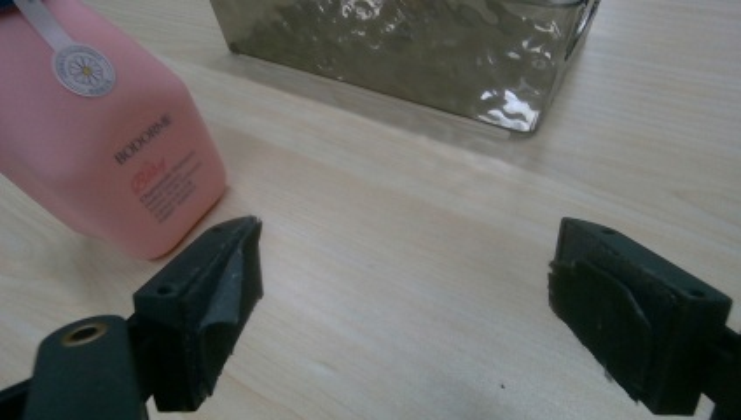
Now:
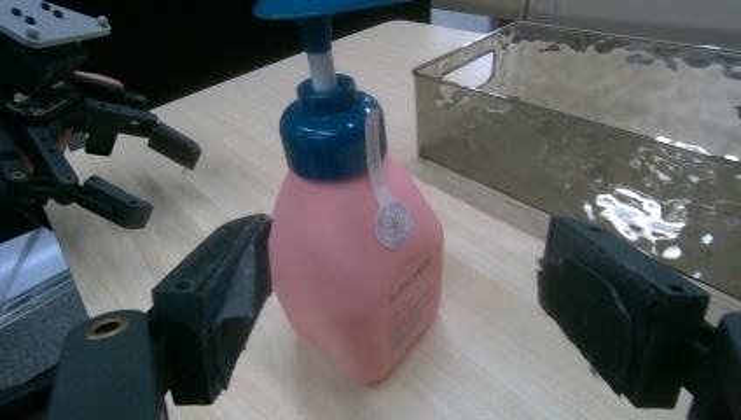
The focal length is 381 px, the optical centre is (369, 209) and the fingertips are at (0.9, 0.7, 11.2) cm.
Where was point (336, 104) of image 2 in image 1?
out of view
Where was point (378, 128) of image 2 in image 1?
out of view
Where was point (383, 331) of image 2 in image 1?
[128, 195]
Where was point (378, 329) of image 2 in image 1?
[117, 192]
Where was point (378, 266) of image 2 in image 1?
[75, 116]
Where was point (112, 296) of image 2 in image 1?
out of view
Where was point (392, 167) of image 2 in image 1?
[70, 8]
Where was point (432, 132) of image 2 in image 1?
[235, 23]
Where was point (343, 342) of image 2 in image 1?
[89, 214]
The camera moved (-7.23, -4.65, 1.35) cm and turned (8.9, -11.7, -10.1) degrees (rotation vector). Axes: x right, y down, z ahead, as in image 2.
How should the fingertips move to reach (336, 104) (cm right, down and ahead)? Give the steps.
Match in image 1: out of view, so can't triangulate
Depth by eye ≈ 12.5 cm
Right of the camera = (x - centre x) × depth / focal length = (336 - 369) × 12.5 / 381 = -1.1 cm
Down from the camera = (y - centre y) × depth / focal length = (104 - 209) × 12.5 / 381 = -3.4 cm
From the fingertips = (right, down, depth) - fingertips = (-1.1, -3.4, 12.5) - (0.9, 0.7, 11.2) = (-2.0, -4.1, 1.3) cm
Is that point where the fingertips would close? no
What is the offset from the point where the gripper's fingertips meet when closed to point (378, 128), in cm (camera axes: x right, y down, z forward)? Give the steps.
Match in image 1: out of view, so can't triangulate
Depth by eye ≈ 13.0 cm
Right of the camera = (x - centre x) × depth / focal length = (378 - 369) × 13.0 / 381 = 0.3 cm
Down from the camera = (y - centre y) × depth / focal length = (128 - 209) × 13.0 / 381 = -2.8 cm
From the fingertips = (right, down, depth) - fingertips = (0.3, -2.8, 13.0) - (0.9, 0.7, 11.2) = (-0.6, -3.5, 1.8) cm
Is that point where the fingertips would close? no
